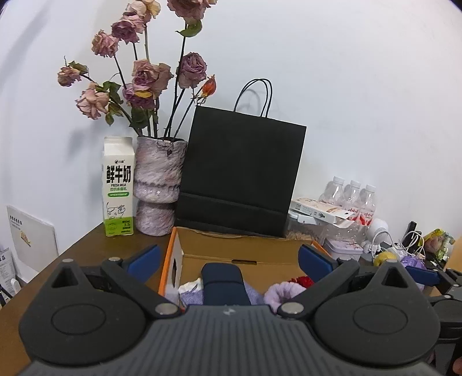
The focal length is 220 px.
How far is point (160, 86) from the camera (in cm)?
35.1
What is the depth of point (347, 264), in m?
0.09
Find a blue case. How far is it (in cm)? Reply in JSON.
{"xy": [223, 285], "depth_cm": 32.3}
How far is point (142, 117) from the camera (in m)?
0.44
